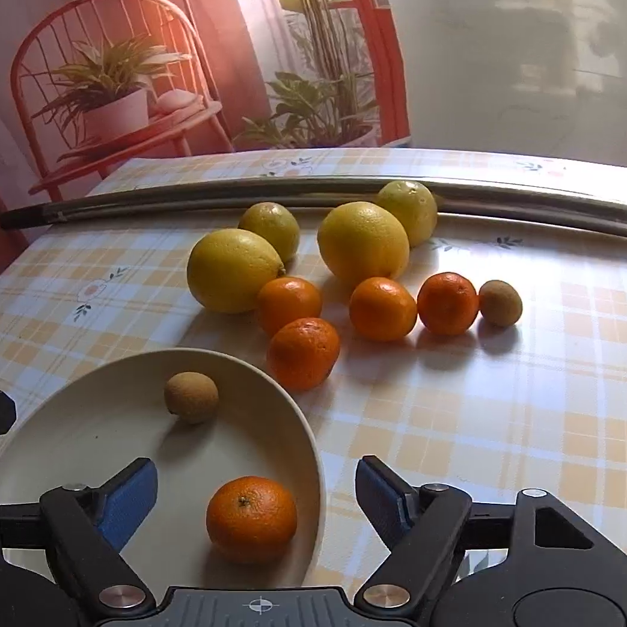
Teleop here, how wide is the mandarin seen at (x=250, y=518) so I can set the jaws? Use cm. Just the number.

3.8

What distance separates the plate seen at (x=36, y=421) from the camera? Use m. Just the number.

0.264

